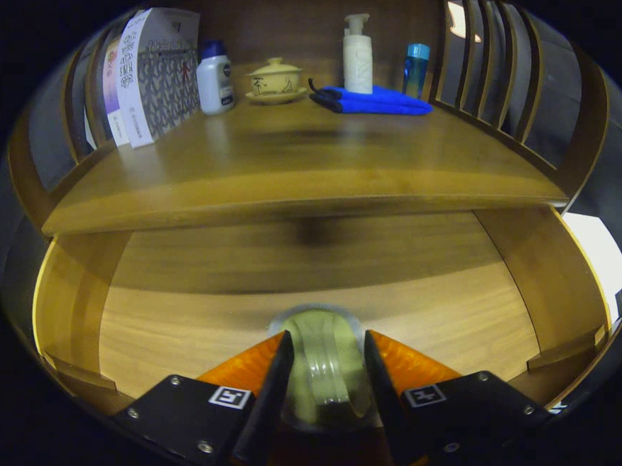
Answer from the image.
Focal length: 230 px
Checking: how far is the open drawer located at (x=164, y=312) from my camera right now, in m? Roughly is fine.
~0.17 m
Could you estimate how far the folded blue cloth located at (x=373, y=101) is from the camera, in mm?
~216 mm
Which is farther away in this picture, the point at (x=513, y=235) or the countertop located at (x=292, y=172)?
the point at (x=513, y=235)
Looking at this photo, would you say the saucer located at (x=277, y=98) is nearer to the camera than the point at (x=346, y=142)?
no
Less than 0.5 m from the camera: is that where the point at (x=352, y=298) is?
yes
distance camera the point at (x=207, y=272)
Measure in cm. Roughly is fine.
~21 cm
